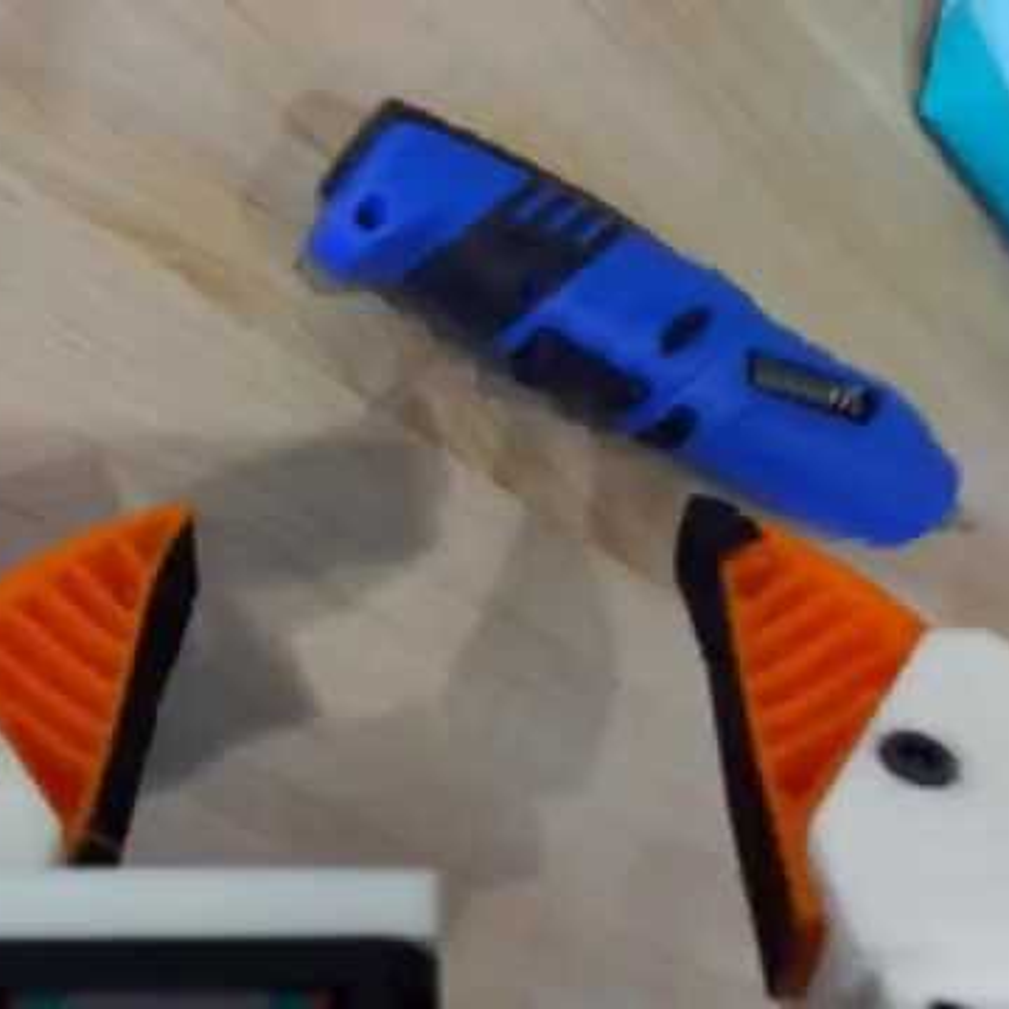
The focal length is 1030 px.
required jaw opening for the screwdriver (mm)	45
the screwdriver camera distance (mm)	235
